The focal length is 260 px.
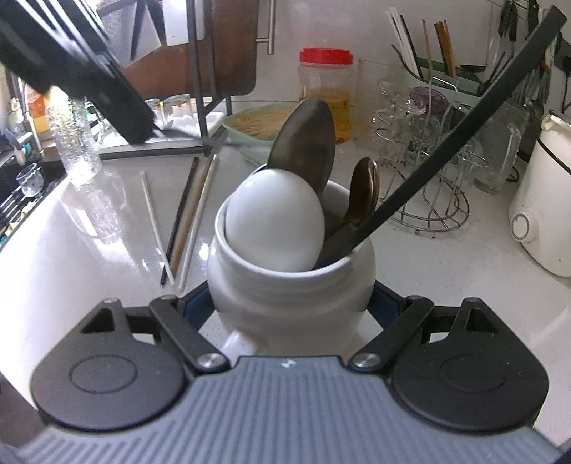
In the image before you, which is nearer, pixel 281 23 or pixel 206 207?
pixel 206 207

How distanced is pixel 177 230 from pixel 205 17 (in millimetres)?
337

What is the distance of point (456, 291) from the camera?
0.22 meters

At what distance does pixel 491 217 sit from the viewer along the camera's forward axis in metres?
0.30

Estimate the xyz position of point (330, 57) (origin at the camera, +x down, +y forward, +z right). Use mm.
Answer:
(-257, 354, 63)

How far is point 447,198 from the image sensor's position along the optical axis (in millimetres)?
325

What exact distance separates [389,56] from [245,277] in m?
0.50

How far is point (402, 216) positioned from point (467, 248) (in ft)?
0.30

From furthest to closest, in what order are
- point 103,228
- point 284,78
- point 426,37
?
point 284,78 → point 426,37 → point 103,228

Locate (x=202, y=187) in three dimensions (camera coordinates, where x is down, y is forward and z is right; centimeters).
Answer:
(-4.5, 34.5, -12.0)

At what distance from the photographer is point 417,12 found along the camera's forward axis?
1.084ft

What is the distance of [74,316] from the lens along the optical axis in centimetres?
18.5

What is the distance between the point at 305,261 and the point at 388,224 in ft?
0.76

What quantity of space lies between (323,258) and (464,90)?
0.46 meters

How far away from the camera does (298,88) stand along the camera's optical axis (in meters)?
0.48

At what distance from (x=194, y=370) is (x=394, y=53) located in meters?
0.54

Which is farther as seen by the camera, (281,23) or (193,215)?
(281,23)

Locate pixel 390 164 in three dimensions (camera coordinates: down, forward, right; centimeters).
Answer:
(-8.6, 37.6, 15.4)

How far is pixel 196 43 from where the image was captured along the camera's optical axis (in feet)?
0.96

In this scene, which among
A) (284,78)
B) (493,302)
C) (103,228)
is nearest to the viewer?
(493,302)

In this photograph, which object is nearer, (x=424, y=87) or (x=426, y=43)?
(x=424, y=87)

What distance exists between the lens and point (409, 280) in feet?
0.76

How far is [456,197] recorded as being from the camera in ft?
1.05
